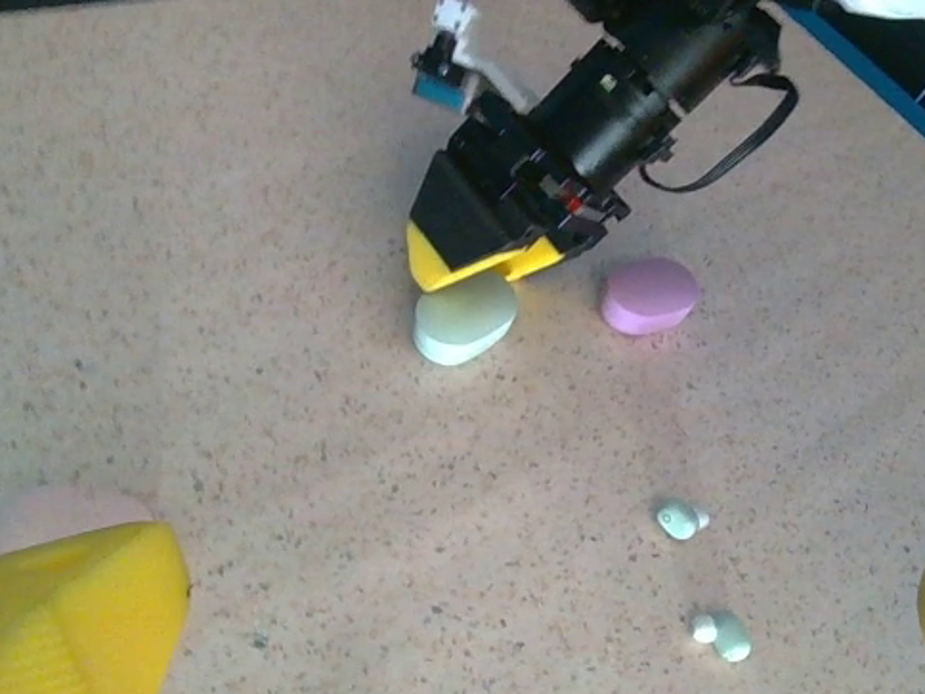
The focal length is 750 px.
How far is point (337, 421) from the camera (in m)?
0.360
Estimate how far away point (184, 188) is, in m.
0.418
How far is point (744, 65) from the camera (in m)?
0.346
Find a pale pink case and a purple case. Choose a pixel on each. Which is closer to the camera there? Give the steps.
Pale pink case: at (60, 517), depth ≈ 28.1 cm
Purple case: at (650, 295), depth ≈ 42.7 cm
Compare the depths: 28.1 < 42.7
Closer to the camera: pale pink case
